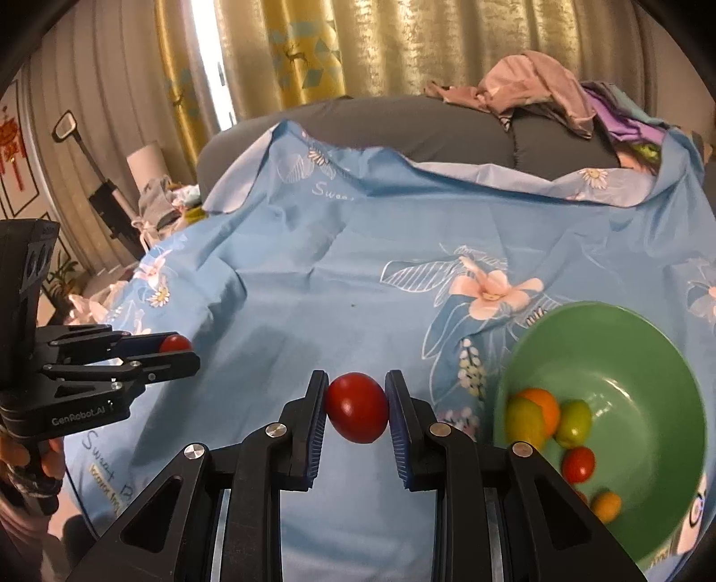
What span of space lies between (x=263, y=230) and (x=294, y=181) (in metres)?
0.136

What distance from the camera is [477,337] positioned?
0.709 ft

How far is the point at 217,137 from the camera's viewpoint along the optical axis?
560 millimetres

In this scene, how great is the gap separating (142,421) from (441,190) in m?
0.597

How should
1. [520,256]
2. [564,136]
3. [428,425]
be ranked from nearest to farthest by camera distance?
[428,425], [520,256], [564,136]

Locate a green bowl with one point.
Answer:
(649,358)

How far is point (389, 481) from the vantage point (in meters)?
0.168

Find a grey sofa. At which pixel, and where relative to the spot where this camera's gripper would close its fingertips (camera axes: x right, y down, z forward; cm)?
(402, 121), offset (9.1, -40.6, 32.4)

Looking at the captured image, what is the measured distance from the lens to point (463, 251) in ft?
1.118

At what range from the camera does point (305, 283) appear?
31.9 centimetres

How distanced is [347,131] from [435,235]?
0.291 metres

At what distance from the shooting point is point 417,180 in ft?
1.570

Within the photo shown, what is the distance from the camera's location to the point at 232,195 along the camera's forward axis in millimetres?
571

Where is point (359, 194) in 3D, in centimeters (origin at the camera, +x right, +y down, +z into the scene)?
(0.6, -22.6, 52.1)

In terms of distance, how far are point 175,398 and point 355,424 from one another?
0.224 metres

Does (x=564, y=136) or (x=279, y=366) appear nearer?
(x=279, y=366)

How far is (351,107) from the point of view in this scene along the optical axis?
47.7 cm

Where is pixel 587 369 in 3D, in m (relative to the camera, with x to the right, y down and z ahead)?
(0.206, 0.055, 0.176)

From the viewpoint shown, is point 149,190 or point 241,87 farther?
point 241,87
